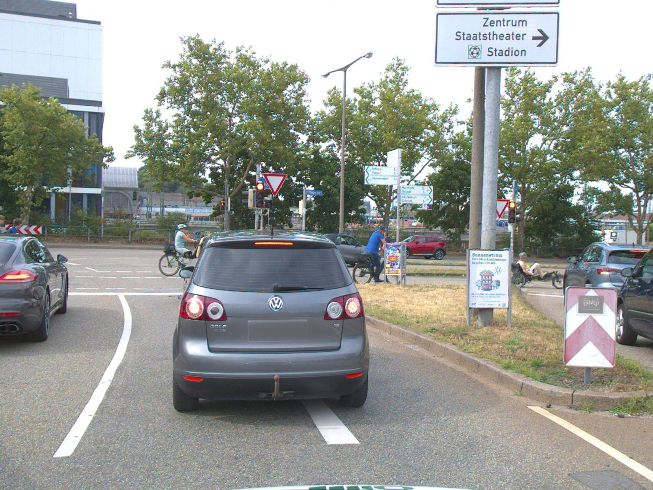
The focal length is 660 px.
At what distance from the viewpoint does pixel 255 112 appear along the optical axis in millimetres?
43174

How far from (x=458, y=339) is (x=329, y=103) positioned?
1491 inches

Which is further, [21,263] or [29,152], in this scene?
[29,152]

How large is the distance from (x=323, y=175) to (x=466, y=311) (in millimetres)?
35171

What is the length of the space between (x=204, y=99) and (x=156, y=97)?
11.0ft

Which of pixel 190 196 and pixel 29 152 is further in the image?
pixel 190 196

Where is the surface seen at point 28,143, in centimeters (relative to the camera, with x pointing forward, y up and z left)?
(3889, 572, 1758)

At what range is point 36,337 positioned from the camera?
8948 millimetres

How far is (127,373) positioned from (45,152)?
37.0 meters

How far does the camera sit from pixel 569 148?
51.4 meters

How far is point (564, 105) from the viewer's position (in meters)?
50.4

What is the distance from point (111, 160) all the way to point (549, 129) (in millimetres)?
33577

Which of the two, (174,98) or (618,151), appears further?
(618,151)

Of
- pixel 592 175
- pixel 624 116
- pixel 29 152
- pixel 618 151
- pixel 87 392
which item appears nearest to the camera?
pixel 87 392

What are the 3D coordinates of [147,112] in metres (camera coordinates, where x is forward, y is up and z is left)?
(43.16, 8.26, 11.73)

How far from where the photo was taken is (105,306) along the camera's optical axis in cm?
1332

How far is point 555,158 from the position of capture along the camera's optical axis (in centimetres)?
4969

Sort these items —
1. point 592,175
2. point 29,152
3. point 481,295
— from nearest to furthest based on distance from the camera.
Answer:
1. point 481,295
2. point 29,152
3. point 592,175

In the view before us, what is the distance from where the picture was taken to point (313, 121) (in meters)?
44.5

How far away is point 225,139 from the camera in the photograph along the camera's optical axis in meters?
43.5

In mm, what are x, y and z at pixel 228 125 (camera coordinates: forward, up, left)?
(47561, 8182, 7083)

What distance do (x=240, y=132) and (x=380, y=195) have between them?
461 inches

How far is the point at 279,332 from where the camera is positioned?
5.37 metres
